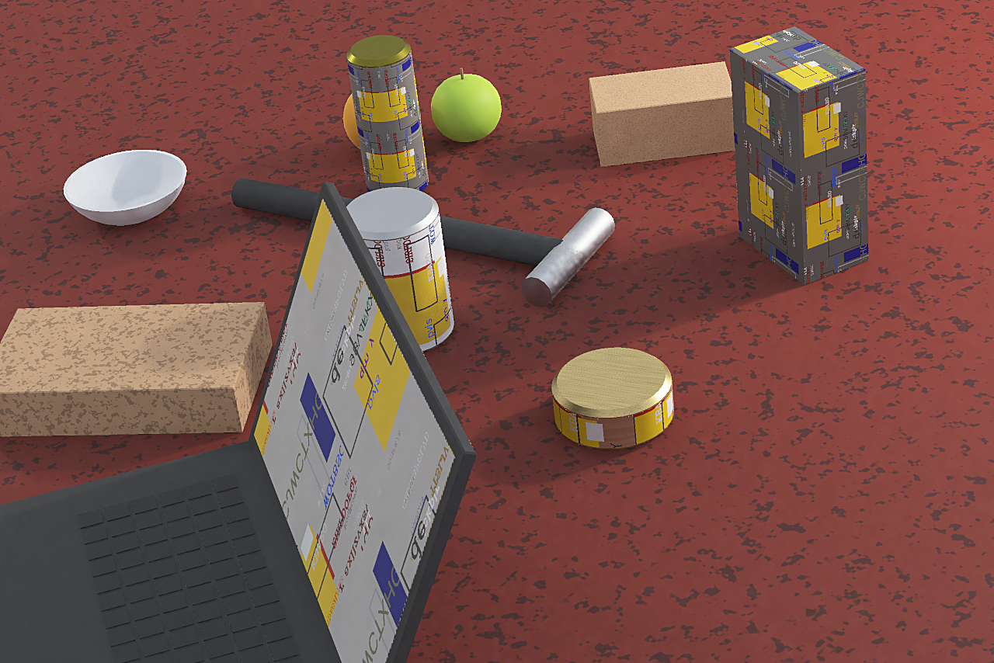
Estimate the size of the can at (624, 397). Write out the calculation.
Real span ≈ 8.3 cm
Edges: (554, 405), (673, 392)
Span in the image = √((673 − 554)² + (405 − 392)²) = 120 px
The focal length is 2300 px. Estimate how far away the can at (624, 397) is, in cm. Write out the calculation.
Depth = focal length × real span ÷ span in the image = 2300 × 8.3 ÷ 120 = 159.1 cm
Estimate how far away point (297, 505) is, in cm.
153.2
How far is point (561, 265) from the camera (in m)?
1.779
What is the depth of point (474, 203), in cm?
191.9
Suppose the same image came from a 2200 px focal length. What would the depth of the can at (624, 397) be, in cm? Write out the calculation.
Depth = focal length × real span ÷ span in the image = 2200 × 8.3 ÷ 120 = 152.2 cm
